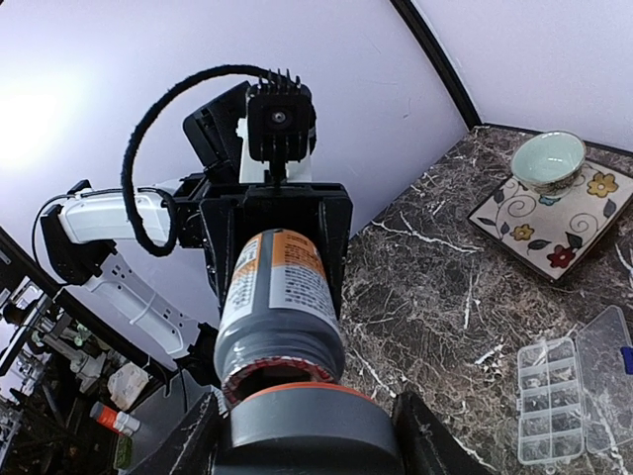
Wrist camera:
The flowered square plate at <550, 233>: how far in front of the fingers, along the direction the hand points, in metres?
Something like 0.284m.
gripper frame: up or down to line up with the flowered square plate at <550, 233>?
Go down.
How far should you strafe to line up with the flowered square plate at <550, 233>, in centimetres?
Best guess: 32.8cm to the right.
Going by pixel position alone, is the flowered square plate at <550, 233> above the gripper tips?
Yes.
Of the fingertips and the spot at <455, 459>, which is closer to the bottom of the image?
The spot at <455, 459> is closer to the bottom edge than the fingertips.
